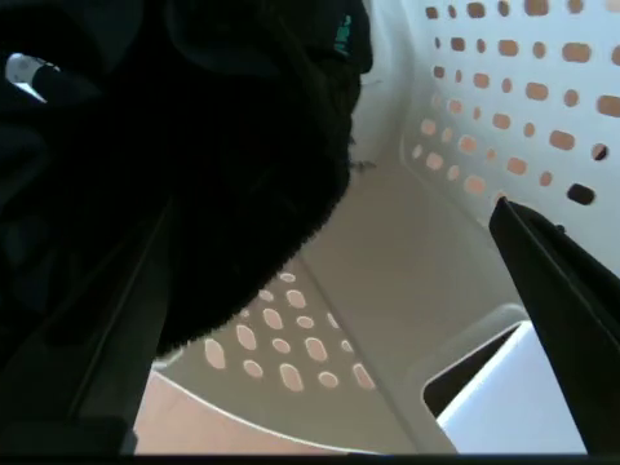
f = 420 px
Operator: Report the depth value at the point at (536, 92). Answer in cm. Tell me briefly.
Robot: The depth of the point at (536, 92) is 37.6 centimetres.
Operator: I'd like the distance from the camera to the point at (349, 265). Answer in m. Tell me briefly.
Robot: Relative to the camera, the point at (349, 265) sits at a depth of 0.437 metres.
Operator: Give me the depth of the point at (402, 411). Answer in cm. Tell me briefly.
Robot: The camera is separated from the point at (402, 411) by 31.8 centimetres.
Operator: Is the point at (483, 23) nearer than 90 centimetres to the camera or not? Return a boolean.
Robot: true
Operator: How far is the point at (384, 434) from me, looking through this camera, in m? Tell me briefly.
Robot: The range from the camera to the point at (384, 434) is 0.301 metres.
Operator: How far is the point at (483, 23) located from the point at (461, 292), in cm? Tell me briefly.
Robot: Straight-line distance, the point at (483, 23) to the point at (461, 292): 25.9 centimetres.
